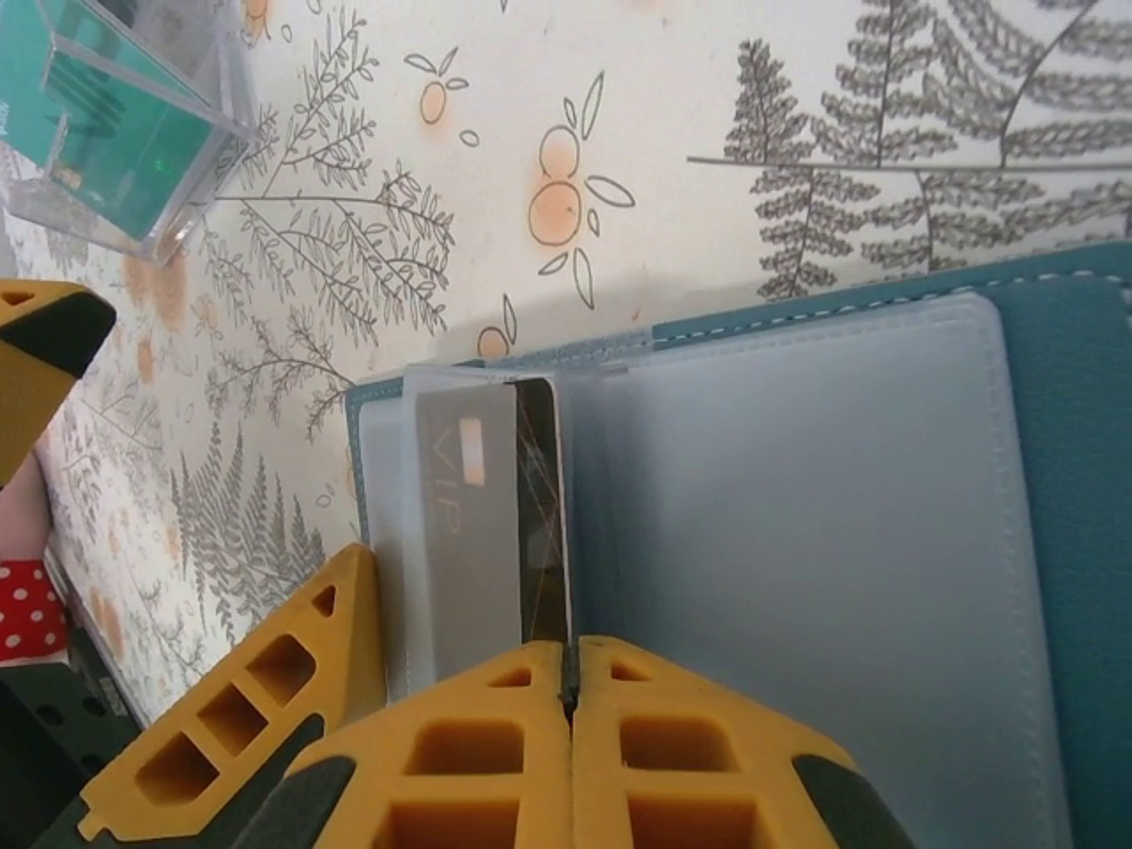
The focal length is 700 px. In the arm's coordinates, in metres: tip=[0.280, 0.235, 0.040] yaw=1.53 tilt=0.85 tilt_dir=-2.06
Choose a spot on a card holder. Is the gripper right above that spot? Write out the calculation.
Card holder: pixel (1063, 407)
Going straight down, the gripper lands at: (660, 634)
Offset right in the image: about 0.048 m
Offset up in the image: about 0.038 m
Image right, in the arm's axes = (cos(yaw), sin(yaw)) = (cos(1.53), sin(1.53)) = (0.041, 0.999)
Image up, in the arm's axes = (-sin(yaw), cos(yaw)) = (-0.999, 0.041)
Move = offset right * image right + offset up * image up = 0.048 * (0.041, 0.999) + 0.038 * (-0.999, 0.041) = (-0.036, 0.050) m
Target = tip + move = (0.280, 0.235) + (-0.036, 0.050) = (0.244, 0.285) m
Distance to move = sqrt((-0.036)^2 + 0.050^2) = 0.062 m
Lined up (within 0.02 m)? 0.062 >= 0.02, so no
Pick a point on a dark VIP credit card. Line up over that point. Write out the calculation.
Dark VIP credit card: pixel (540, 513)
Going straight down, the gripper lands at: (660, 634)
Offset right in the image: about -0.013 m
Offset up in the image: about 0.018 m
Image right, in the arm's axes = (cos(yaw), sin(yaw)) = (cos(1.53), sin(1.53)) = (0.041, 0.999)
Image up, in the arm's axes = (-sin(yaw), cos(yaw)) = (-0.999, 0.041)
Move = offset right * image right + offset up * image up = -0.013 * (0.041, 0.999) + 0.018 * (-0.999, 0.041) = (-0.019, -0.012) m
Target = tip + move = (0.280, 0.235) + (-0.019, -0.012) = (0.261, 0.223) m
Distance to move = sqrt((-0.019)^2 + (-0.012)^2) = 0.022 m
Lined up before the move (within 0.02 m)? 0.022 >= 0.02, so no
